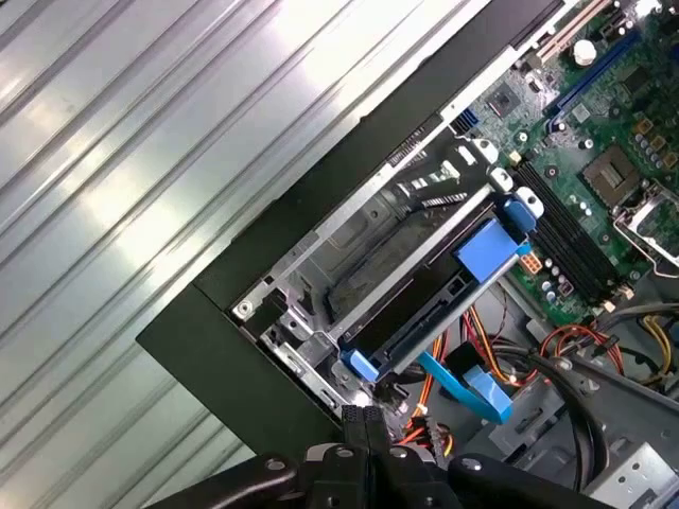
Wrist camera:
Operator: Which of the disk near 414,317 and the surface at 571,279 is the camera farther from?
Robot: The surface at 571,279.
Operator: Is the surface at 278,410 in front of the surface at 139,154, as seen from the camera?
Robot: Yes.
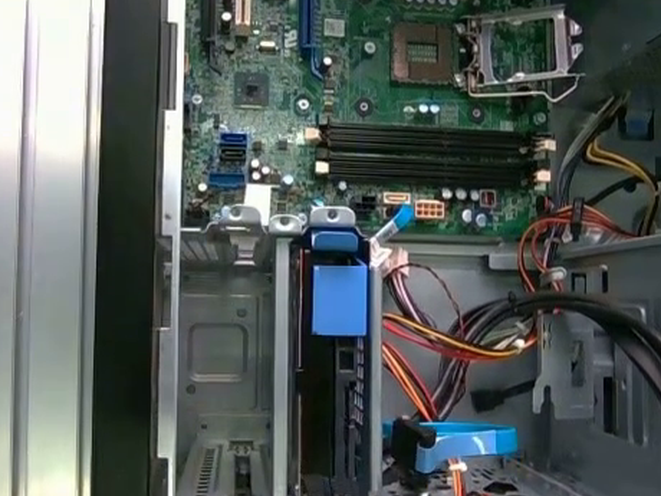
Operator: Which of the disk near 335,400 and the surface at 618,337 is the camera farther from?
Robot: The surface at 618,337.
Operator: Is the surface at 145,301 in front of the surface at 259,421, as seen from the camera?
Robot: Yes.
